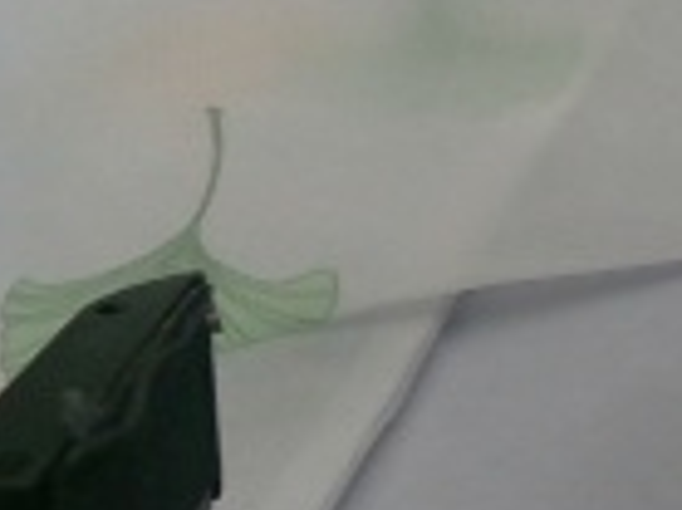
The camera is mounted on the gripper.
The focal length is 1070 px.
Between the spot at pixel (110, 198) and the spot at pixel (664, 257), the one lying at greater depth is the spot at pixel (110, 198).
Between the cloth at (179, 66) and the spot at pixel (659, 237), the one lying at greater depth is the cloth at (179, 66).
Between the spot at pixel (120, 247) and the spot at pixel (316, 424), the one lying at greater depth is the spot at pixel (120, 247).
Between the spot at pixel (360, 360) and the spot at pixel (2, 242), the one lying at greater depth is the spot at pixel (2, 242).
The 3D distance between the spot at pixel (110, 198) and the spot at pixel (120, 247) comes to 12 mm.
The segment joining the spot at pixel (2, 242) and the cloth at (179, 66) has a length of 49 mm.
